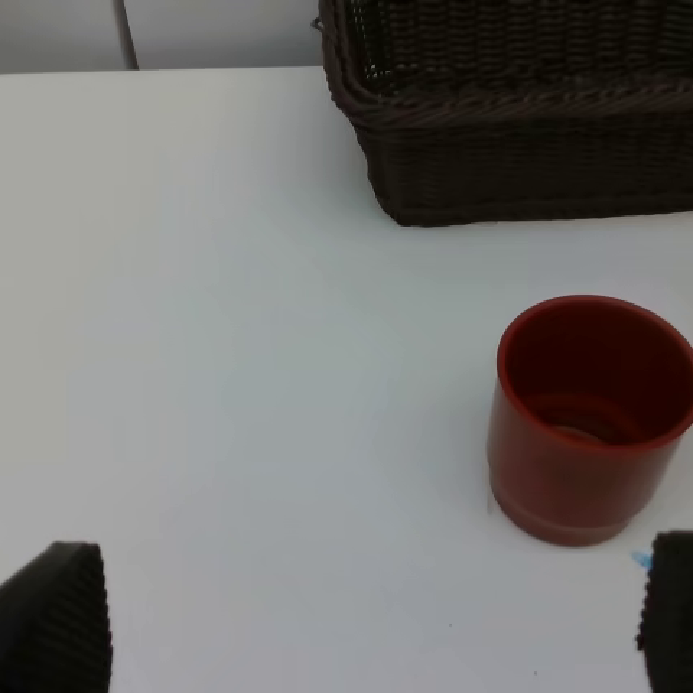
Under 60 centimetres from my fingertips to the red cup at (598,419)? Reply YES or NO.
YES.
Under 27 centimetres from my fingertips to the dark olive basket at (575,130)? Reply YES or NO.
NO.
